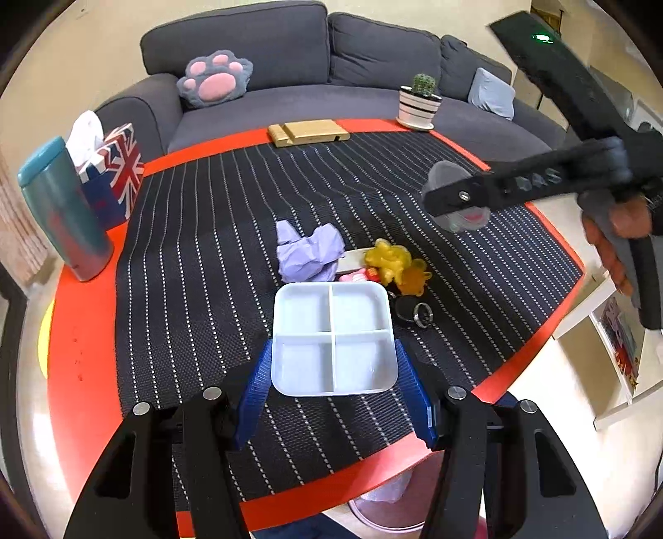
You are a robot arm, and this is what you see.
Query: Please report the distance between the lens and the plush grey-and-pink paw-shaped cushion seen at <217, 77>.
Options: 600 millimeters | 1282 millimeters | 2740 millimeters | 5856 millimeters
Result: 600 millimeters
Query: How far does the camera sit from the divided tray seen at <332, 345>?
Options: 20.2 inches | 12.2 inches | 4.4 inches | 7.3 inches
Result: 4.4 inches
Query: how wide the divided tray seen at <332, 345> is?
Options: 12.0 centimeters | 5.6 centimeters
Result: 5.6 centimeters
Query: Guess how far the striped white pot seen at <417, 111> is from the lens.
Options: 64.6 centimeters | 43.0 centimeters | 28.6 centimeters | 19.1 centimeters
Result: 43.0 centimeters
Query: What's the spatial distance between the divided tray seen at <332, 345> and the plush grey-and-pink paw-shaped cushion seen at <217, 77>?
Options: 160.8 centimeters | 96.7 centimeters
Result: 96.7 centimeters
